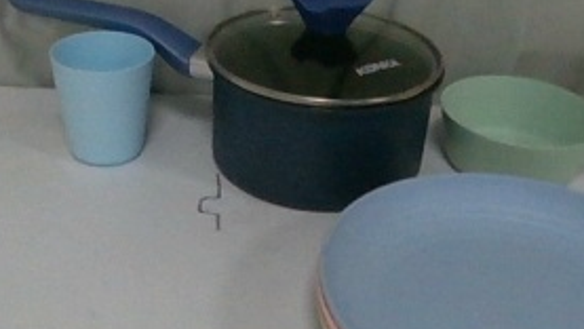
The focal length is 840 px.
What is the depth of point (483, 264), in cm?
50.8
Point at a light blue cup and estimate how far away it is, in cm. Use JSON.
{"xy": [81, 68], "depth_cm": 64.2}
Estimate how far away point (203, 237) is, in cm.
55.9
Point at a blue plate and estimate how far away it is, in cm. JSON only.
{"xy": [502, 298], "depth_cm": 48.8}
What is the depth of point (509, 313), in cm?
47.9
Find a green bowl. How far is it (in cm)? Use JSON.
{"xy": [521, 119], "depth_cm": 67.6}
